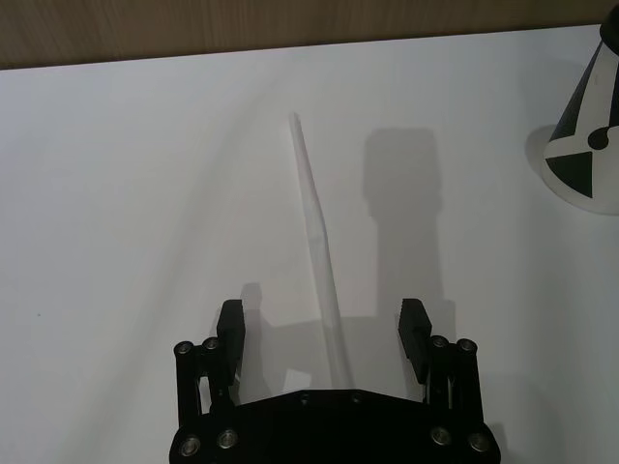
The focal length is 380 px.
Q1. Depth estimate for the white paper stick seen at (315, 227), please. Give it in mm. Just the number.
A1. 222

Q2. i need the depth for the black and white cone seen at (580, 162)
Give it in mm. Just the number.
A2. 220

